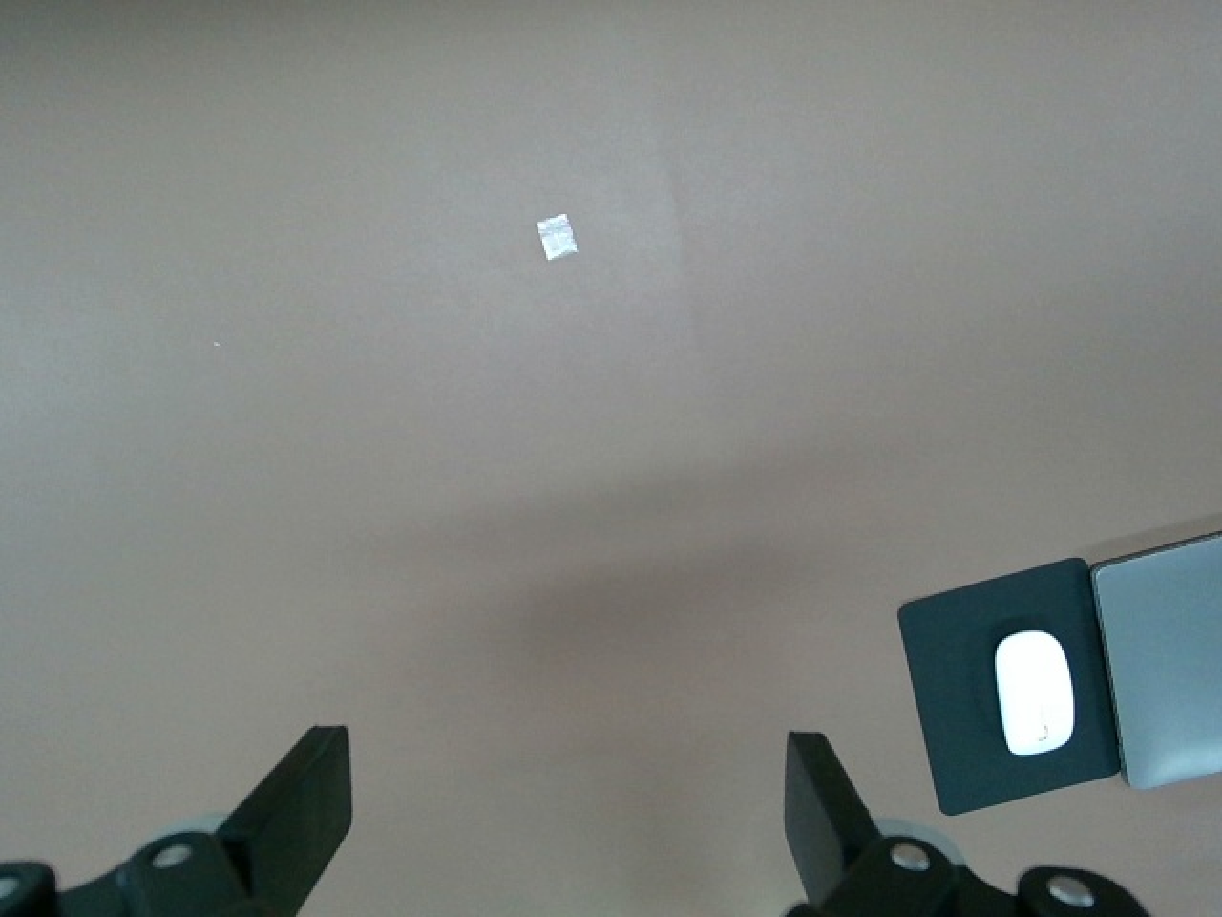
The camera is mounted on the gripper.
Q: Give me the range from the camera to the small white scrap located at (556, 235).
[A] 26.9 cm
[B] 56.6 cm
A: [B]
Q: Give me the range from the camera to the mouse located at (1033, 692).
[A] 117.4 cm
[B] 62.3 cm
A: [B]
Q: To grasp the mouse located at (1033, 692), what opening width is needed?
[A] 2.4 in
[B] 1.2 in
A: [A]
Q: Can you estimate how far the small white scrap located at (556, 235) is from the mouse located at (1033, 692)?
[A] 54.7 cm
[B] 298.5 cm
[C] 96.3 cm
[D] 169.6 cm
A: [A]
